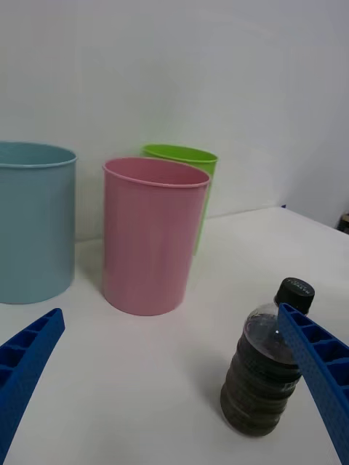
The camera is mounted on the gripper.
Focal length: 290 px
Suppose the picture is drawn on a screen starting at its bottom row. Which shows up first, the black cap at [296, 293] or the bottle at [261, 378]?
the bottle
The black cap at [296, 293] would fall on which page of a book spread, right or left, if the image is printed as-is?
right
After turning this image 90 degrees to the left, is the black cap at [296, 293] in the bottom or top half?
top
